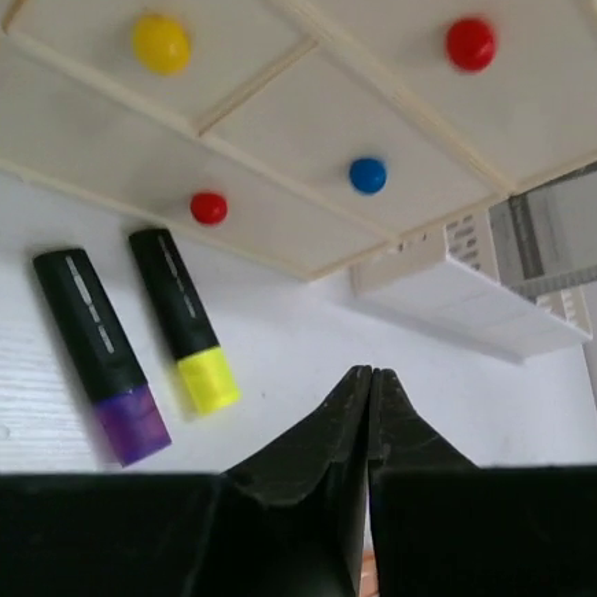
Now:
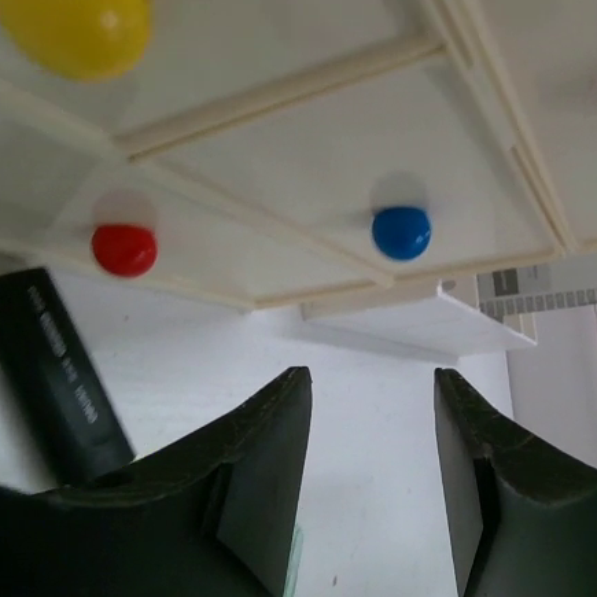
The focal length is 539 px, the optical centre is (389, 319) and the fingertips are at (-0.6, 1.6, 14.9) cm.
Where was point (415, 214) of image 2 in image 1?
[373, 163]
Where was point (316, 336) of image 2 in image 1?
[367, 310]
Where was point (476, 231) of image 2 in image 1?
[425, 175]
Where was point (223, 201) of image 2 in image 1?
[256, 164]
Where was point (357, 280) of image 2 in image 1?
[374, 244]
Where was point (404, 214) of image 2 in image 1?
[367, 163]
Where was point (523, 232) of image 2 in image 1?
[461, 175]
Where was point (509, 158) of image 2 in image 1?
[397, 105]
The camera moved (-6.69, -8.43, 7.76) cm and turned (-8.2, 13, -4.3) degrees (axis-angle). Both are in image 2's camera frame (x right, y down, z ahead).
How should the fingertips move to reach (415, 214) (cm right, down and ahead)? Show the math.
Same point in image 1: (373, 163)
Lens distortion: small
Corrected for the turn = (373, 163) rotated by (8.2, -13, 4.3) degrees = (259, 63)
Shift in x = 259 - 415 = -156 px
Pixels from centre = 259 - 389 = -130 px
Depth = (focal length × move right - pixels from centre × move ahead) / shift = (539 × (-6.69) - (-130) × 7.76) / (-156) = (-3605.91 - (-1008.8)) / (-156) = -2597.11 / (-156) = 16.6 cm
Right of the camera = (x - centre x) × depth / focal length = (415 - 389) × 16.6 / 539 = 0.8 cm
Down from the camera = (y - centre y) × depth / focal length = (214 - 319) × 16.6 / 539 = -3.2 cm
From the fingertips = (right, down, depth) - fingertips = (0.8, -3.2, 16.6) - (-0.6, 1.6, 14.9) = (1.4, -4.8, 1.7) cm
Between the fingers? no
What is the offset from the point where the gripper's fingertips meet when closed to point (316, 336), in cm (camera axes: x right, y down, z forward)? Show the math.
Same point in image 1: (367, 310)
Lens distortion: small
Corrected for the turn = (367, 310) rotated by (8.2, -13, 4.3) degrees = (244, 224)
Shift in y = 224 - 336 = -112 px
Pixels from centre = 224 - 319 = -95 px
Depth = (focal length × move down - pixels from centre × move ahead) / shift = (539 × (-8.43) - (-95) × 7.76) / (-112) = (-4543.77 - (-737.2)) / (-112) = -3806.57 / (-112) = 34.0 cm
Right of the camera = (x - centre x) × depth / focal length = (316 - 389) × 34.0 / 539 = -4.6 cm
Down from the camera = (y - centre y) × depth / focal length = (336 - 319) × 34.0 / 539 = 1.1 cm
From the fingertips = (right, down, depth) - fingertips = (-4.6, 1.1, 34.0) - (-0.6, 1.6, 14.9) = (-4.0, -0.5, 19.1) cm
Between the fingers? no
